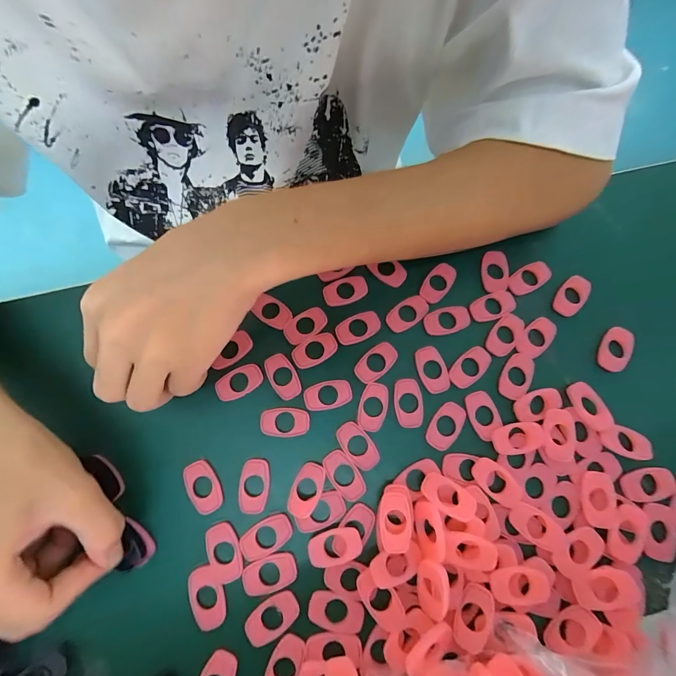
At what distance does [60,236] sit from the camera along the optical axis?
377mm

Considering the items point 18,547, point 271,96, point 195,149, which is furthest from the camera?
point 195,149

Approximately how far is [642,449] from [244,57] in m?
0.354

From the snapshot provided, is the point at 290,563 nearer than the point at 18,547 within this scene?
No

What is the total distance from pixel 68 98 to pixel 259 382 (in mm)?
207

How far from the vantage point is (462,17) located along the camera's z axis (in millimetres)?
197

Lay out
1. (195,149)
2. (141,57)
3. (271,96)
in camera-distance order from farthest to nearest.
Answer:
(195,149)
(271,96)
(141,57)

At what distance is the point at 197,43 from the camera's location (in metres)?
0.195

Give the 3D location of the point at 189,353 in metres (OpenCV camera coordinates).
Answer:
(-0.078, 0.008, 0.176)

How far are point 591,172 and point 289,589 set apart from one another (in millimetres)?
312

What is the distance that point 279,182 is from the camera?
24.9 cm

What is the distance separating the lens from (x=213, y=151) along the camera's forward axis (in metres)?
0.246

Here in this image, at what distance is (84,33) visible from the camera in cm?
17.8

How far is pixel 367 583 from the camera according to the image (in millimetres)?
197

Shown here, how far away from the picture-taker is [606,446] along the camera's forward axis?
0.219 meters

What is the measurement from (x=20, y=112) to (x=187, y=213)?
102 mm

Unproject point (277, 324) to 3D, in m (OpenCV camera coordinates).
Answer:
(-0.043, -0.010, 0.243)

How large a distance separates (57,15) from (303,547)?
12.53 inches

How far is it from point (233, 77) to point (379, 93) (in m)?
0.100

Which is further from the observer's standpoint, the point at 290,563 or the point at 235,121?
the point at 235,121

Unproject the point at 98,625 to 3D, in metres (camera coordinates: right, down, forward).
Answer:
(-0.143, 0.171, 0.201)

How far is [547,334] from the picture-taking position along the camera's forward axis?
0.239 meters
